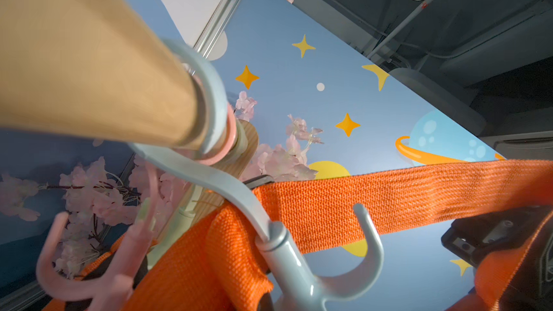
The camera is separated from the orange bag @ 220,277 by 80 mm.
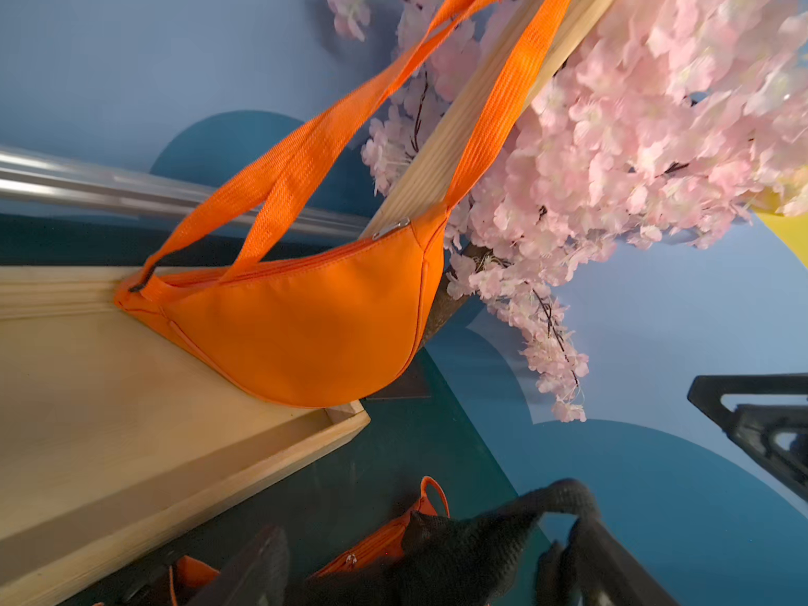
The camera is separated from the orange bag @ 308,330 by 336 mm.
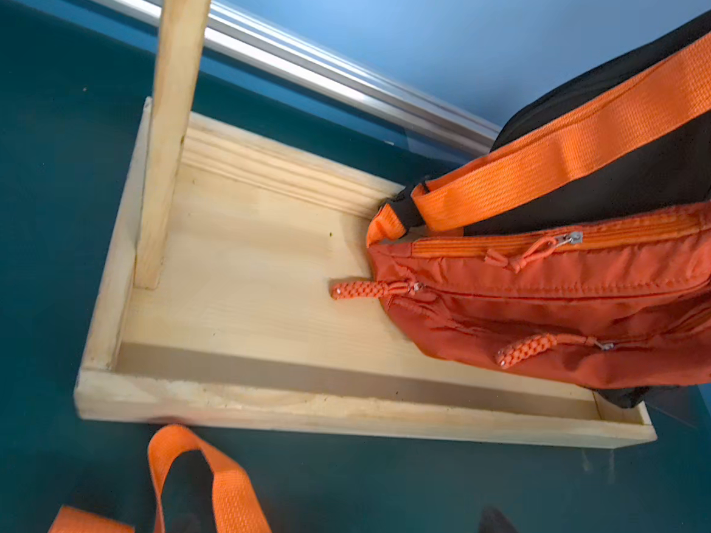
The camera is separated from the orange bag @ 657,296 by 272 mm.
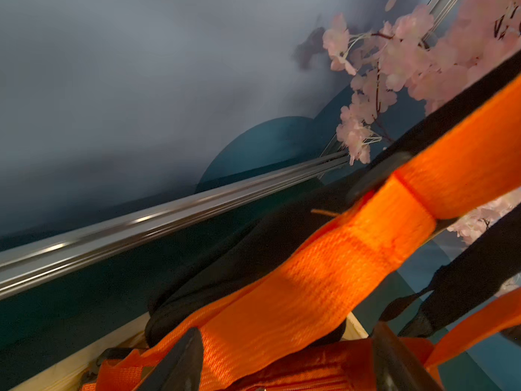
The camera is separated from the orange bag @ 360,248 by 103 mm.
